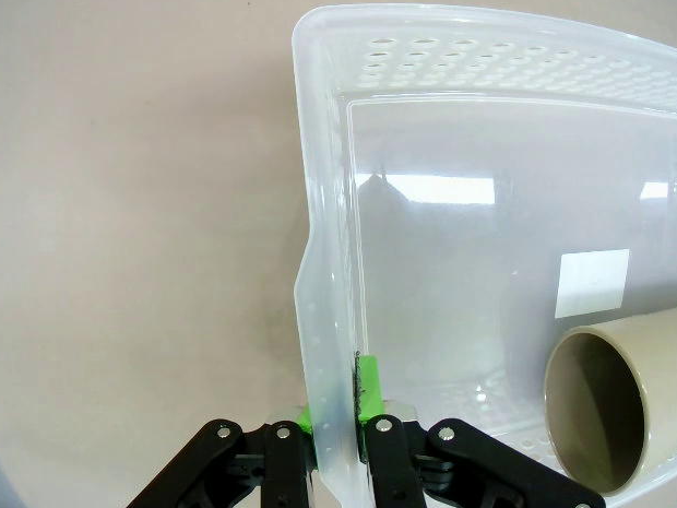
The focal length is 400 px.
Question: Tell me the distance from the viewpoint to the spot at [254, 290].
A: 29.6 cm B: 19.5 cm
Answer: B

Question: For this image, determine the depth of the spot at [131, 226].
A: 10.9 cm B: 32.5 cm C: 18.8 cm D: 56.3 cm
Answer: C

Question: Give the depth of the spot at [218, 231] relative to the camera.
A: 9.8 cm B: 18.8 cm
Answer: B

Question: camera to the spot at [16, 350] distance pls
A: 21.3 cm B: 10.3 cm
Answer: A

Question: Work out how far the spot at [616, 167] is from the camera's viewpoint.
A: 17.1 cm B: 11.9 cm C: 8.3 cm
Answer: A

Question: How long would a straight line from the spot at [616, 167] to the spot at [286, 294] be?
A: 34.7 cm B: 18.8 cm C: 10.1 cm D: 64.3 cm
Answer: B

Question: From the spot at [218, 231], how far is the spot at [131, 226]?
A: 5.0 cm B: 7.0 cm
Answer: A

